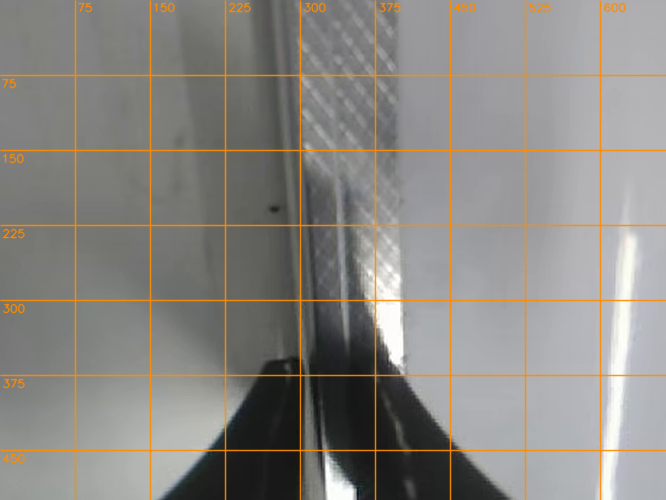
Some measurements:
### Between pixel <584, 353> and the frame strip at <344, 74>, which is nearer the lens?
frame strip at <344, 74>

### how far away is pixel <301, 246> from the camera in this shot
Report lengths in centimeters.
11.2

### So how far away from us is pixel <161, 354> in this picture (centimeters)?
11.8

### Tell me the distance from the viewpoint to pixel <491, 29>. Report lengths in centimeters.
10.9

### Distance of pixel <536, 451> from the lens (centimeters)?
14.2

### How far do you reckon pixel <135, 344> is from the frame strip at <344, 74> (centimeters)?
5.5

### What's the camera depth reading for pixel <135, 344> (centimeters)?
11.6

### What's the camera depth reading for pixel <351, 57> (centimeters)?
10.0

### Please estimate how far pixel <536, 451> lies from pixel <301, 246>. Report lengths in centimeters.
6.7

